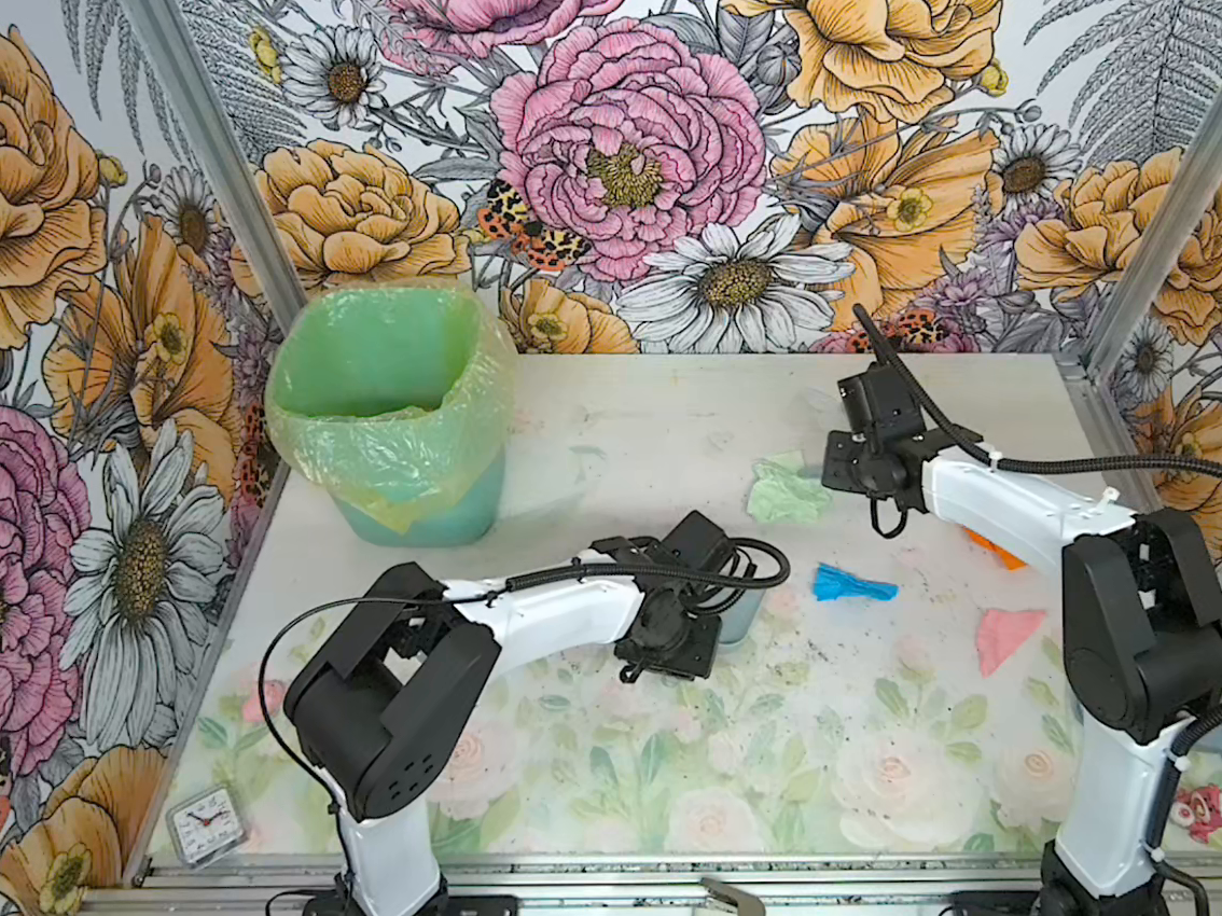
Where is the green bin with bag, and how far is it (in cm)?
(383, 396), 106.0 cm
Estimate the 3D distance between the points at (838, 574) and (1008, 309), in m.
0.520
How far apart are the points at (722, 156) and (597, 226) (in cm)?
18.9
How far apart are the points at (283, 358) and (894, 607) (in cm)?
74.8
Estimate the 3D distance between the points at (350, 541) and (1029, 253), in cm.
98.2
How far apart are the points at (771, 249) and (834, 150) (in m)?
0.161
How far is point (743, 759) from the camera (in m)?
0.862
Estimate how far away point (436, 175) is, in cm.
102.7
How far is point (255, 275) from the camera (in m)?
1.084
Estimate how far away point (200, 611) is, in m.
0.963
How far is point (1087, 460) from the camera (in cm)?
61.0
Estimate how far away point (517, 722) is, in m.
0.886
